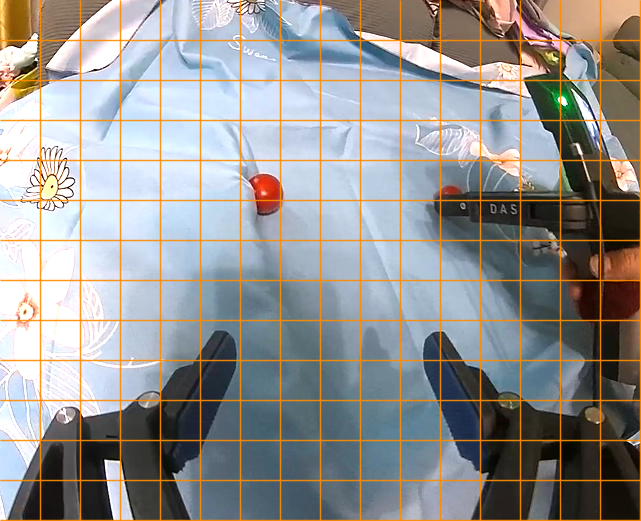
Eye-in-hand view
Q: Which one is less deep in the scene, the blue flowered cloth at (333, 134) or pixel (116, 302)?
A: Pixel (116, 302)
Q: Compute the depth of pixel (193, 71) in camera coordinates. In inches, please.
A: Roughly 13.0 inches
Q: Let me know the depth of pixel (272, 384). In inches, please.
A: Roughly 5.9 inches
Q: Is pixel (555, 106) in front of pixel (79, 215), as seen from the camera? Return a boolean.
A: True
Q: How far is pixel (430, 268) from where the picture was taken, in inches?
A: Roughly 9.3 inches
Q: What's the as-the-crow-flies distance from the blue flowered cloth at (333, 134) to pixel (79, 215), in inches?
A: Roughly 8.9 inches
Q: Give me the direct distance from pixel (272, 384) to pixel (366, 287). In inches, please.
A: Roughly 3.7 inches
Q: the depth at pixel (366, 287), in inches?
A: Roughly 8.3 inches
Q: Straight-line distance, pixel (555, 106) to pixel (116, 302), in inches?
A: Roughly 11.2 inches
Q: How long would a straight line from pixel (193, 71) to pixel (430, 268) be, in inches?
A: Roughly 14.3 inches
